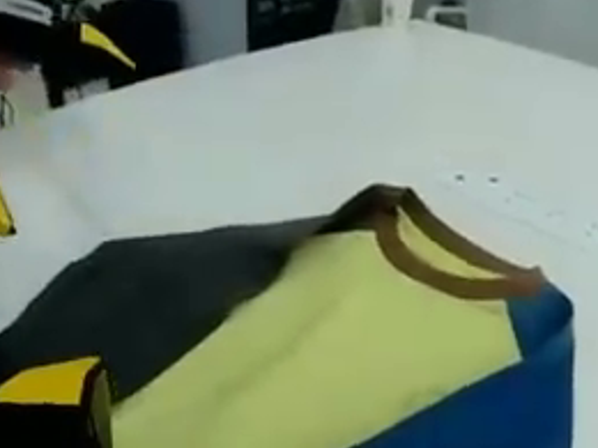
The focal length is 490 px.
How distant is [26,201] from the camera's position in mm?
423

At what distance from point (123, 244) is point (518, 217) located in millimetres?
330

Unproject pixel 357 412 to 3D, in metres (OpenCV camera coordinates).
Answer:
(0.028, 0.102, 0.248)

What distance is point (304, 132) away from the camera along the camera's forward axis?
0.536 meters

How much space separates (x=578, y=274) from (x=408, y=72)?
0.476m

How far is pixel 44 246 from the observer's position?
0.369m

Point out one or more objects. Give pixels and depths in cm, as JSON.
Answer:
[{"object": "garment", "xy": [311, 430], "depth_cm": 24.0}]

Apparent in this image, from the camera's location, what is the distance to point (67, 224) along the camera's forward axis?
0.396 m

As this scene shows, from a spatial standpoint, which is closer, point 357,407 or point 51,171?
point 357,407

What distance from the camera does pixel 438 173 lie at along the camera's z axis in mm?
459

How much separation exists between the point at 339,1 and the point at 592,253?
2.337 meters

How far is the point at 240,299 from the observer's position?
32.2 centimetres

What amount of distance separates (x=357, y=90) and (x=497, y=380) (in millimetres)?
484

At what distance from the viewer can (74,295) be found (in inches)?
12.48

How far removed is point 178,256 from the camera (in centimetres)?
35.3

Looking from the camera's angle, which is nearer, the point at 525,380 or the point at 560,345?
the point at 525,380

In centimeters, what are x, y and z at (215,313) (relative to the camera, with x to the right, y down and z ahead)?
(-5.5, 5.9, 31.0)
